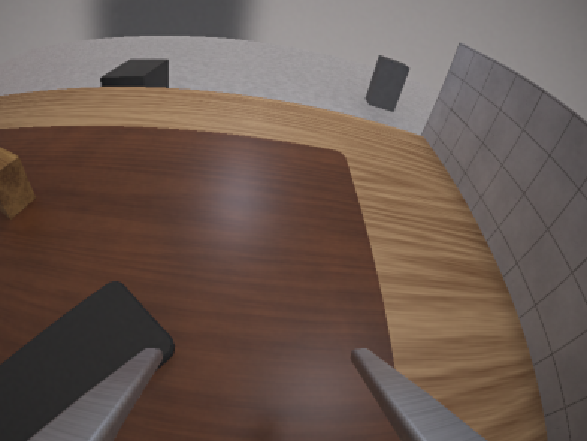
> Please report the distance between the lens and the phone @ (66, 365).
5.0 inches.
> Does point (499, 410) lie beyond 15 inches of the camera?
No.
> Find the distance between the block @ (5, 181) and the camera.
7.0 inches.
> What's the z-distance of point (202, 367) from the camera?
6.4 inches.
